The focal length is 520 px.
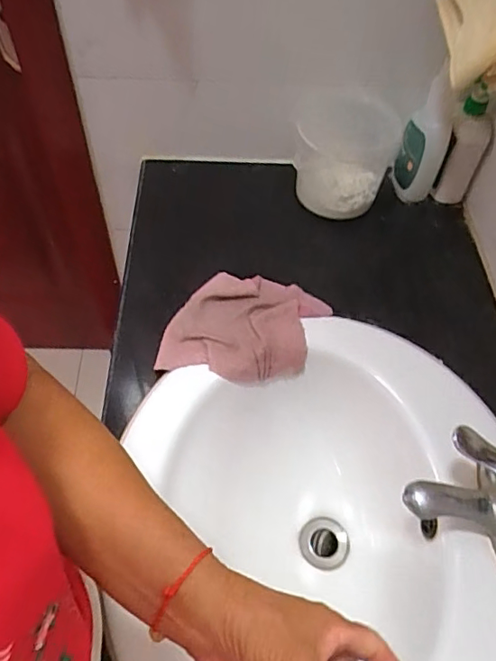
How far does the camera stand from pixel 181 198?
943mm

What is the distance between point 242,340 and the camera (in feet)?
2.081

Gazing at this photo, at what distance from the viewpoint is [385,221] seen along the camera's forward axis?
85.4cm

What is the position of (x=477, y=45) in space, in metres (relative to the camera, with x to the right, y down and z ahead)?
(0.234, -0.292, 0.532)

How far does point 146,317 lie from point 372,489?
675 mm

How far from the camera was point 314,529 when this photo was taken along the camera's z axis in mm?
668

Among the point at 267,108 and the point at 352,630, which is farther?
the point at 267,108

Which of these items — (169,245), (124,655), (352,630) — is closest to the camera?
(352,630)

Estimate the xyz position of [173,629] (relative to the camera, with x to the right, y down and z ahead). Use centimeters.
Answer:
(-4.5, 18.1, 31.5)

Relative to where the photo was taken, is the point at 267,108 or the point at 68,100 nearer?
the point at 68,100

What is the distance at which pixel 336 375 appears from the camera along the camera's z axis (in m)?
0.641

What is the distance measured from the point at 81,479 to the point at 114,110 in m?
0.681

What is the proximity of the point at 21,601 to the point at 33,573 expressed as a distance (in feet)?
0.046

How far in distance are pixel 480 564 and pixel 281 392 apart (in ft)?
0.935

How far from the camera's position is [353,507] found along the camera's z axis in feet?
2.149

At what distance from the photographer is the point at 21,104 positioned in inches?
35.76

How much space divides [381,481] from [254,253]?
511 millimetres

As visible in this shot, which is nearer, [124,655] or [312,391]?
[124,655]

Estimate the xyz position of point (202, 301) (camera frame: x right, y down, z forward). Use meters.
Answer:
(-0.060, -0.038, 0.681)

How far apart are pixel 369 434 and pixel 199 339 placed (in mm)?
240

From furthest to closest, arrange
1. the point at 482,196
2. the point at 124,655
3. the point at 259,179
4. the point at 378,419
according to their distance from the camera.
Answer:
1. the point at 259,179
2. the point at 482,196
3. the point at 378,419
4. the point at 124,655

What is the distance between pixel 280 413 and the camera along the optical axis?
2.216 feet

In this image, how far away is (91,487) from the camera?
1.100 feet
